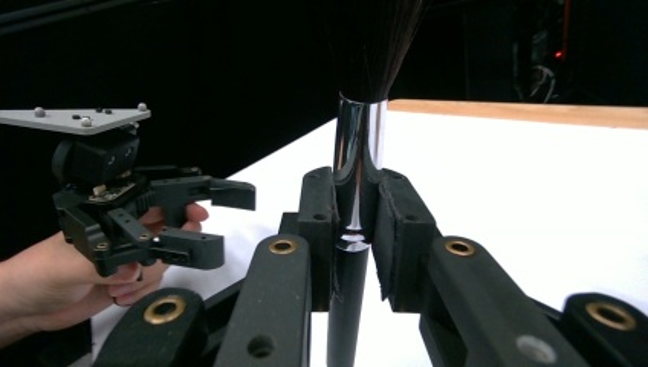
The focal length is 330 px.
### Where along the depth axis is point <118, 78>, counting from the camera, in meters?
0.732 m

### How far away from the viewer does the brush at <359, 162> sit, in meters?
0.089 m

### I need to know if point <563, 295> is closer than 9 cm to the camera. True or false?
false

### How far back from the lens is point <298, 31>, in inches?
41.7 in

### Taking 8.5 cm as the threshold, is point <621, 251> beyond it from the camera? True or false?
true

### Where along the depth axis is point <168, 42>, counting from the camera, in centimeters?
79.3 cm

